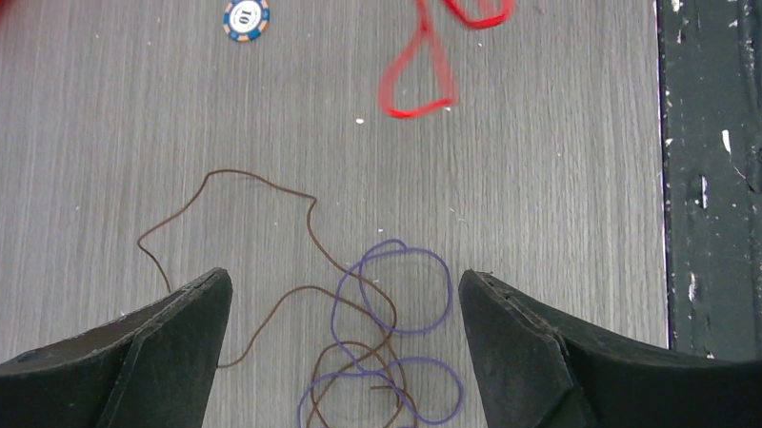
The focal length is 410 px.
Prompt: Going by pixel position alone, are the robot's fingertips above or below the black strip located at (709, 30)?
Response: Below

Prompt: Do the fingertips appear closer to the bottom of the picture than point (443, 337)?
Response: No

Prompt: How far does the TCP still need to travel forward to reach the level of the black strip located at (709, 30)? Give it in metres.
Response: 0.170 metres

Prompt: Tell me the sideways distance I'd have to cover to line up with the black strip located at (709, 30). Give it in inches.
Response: Right by 8.5 inches

